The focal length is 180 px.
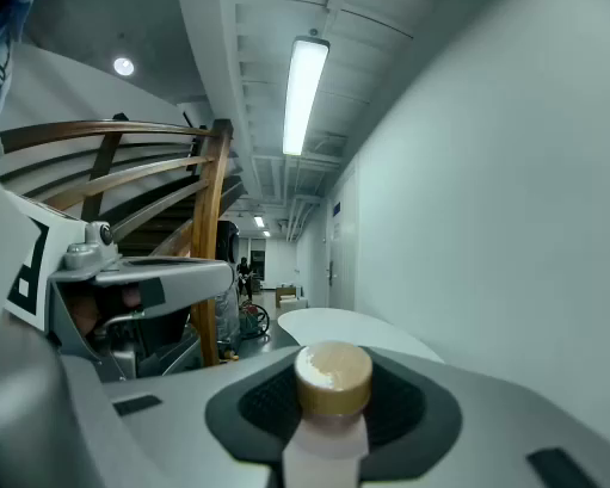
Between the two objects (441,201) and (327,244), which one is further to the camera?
(327,244)

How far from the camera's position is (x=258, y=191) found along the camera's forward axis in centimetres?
235.4

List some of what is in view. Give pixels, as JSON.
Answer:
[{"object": "tan cap", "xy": [334, 383]}]

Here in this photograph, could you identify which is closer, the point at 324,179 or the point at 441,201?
the point at 441,201

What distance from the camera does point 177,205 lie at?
111.4 centimetres

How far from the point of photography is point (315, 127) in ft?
4.480

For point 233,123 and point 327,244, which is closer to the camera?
point 233,123

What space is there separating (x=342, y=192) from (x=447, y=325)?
1.318 meters

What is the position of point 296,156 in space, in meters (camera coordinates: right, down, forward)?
(-0.087, -0.761, 1.524)

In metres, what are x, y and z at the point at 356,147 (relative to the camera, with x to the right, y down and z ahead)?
(0.361, -0.731, 1.235)

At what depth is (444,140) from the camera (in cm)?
45.4

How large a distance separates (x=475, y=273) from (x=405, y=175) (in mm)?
502

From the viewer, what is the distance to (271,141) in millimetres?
1563

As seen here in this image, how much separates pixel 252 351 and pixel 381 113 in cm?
217.9

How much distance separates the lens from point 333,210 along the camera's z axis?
1746 millimetres

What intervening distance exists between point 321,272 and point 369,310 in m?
1.217

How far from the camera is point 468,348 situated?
321 mm

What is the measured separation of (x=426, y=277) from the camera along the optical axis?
536mm
